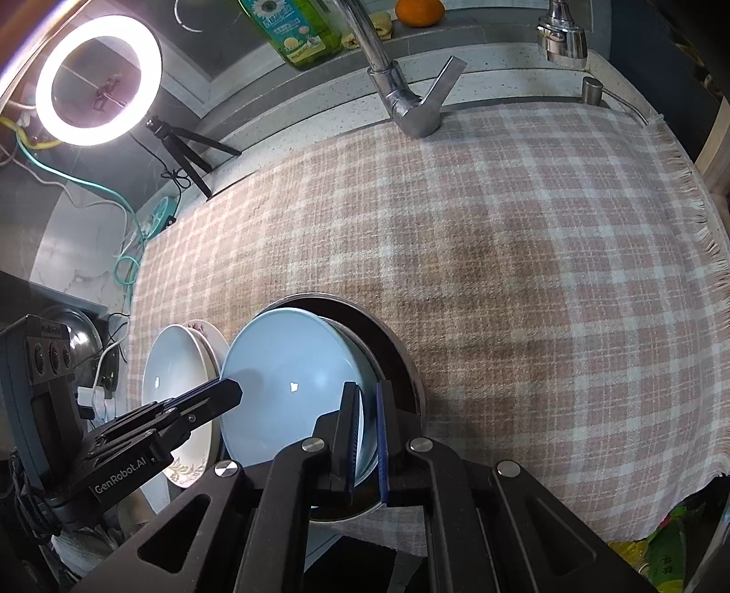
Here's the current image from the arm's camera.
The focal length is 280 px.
- Estimate the camera's range to the spot at (439, 373).
(A) 322 mm
(B) 201 mm
- B
- Is it the case that the spot at (553, 295) is closer to the camera than the spot at (243, 245)?
(A) Yes
(B) No
- A
- What depth would a depth sensor at the camera report for the spot at (357, 331)?
(A) 43 mm
(B) 152 mm
(C) 80 mm
(D) 23 mm
- B
- Please tell me the depth of the spot at (594, 321) as seen from the camera.
(A) 159 mm
(B) 296 mm
- A
- Report the depth value at the spot at (580, 330).
(A) 163 mm
(B) 88 mm
- A
- Based on this photo, what's the distance between the spot at (243, 245) and the spot at (594, 321)?
(A) 83 mm
(B) 767 mm
(C) 366 mm
(D) 174 mm
- C
- Measure the spot at (439, 373) to the spot at (553, 295), straight line.
(A) 58 mm
(B) 106 mm
- B
- Less than 84 mm between the lens and the spot at (592, 313)?
(A) Yes
(B) No
- B
